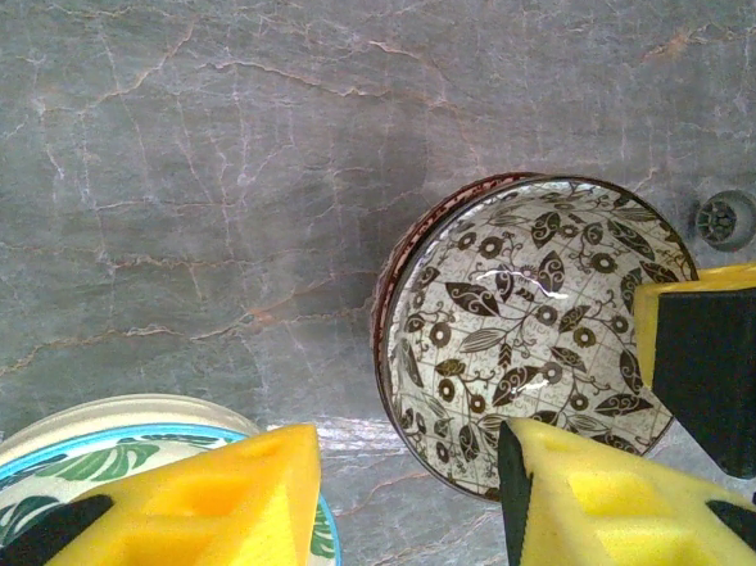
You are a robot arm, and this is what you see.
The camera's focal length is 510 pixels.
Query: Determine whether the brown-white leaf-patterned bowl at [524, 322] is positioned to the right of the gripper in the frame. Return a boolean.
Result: True
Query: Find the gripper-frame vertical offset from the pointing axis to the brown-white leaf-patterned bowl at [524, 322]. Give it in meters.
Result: 0.047 down
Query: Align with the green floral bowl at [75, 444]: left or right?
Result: left
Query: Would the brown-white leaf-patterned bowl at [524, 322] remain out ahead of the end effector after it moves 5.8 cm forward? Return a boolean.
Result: True
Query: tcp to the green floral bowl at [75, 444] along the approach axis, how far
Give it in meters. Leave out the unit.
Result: 0.015
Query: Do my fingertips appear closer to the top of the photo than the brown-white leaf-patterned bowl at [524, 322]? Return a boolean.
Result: False
